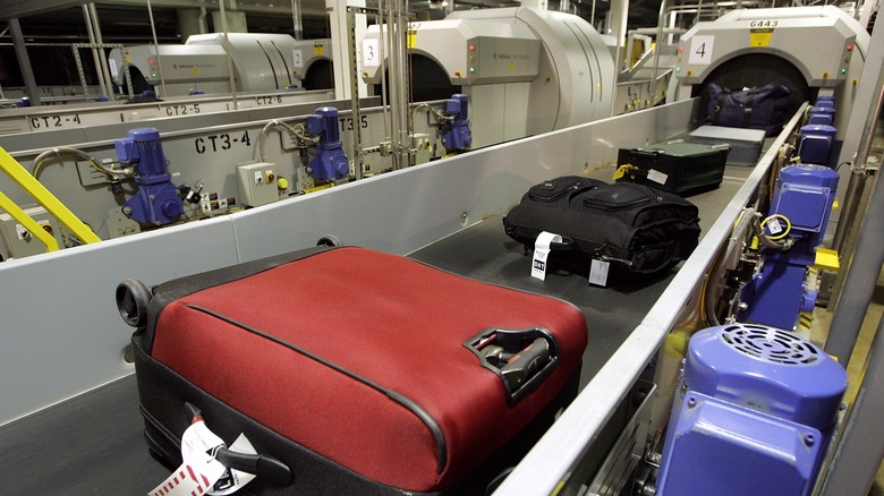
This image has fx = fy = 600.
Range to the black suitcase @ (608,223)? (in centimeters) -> 145.8
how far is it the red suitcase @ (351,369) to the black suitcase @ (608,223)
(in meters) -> 0.879
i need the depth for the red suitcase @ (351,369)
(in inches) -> 30.7
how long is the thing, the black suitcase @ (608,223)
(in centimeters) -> 47.4
